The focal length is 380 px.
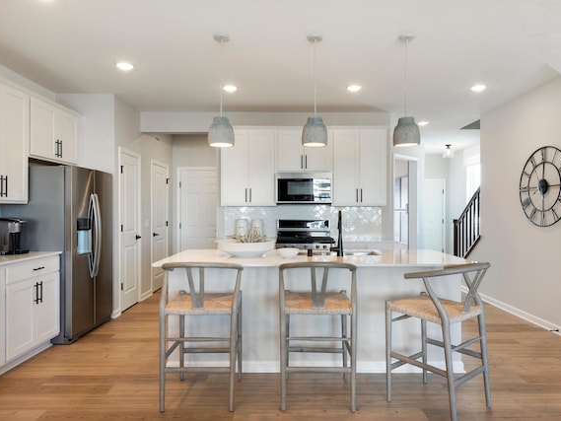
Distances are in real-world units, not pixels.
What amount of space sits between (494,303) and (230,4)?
182 inches

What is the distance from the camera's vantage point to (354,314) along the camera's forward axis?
234cm

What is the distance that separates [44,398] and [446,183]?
326 inches

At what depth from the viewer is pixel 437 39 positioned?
2940mm

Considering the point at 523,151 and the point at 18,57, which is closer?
the point at 18,57

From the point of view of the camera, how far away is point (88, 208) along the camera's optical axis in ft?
12.6

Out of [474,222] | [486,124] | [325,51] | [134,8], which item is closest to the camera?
[134,8]

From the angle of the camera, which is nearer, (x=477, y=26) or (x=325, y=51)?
(x=477, y=26)

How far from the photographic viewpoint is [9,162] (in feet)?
10.9

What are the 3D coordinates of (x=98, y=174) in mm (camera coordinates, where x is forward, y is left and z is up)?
(4071, 1929, 386)

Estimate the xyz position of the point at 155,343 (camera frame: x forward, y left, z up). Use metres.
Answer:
(3.59, 1.17, -1.25)

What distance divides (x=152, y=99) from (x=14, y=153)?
1.71 m

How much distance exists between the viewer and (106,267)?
4234 millimetres

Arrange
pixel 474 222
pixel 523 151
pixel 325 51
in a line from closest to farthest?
pixel 325 51 < pixel 523 151 < pixel 474 222

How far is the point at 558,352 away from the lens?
3.23m

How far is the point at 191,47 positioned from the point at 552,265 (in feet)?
13.4

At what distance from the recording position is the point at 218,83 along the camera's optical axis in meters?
4.06

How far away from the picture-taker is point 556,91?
148 inches

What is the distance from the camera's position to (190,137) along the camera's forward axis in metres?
6.46

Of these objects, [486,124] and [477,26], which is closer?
[477,26]

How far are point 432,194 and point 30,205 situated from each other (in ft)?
25.2

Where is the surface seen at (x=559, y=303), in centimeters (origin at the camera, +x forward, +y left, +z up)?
(372, -279, -93)

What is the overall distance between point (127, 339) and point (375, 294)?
243 centimetres
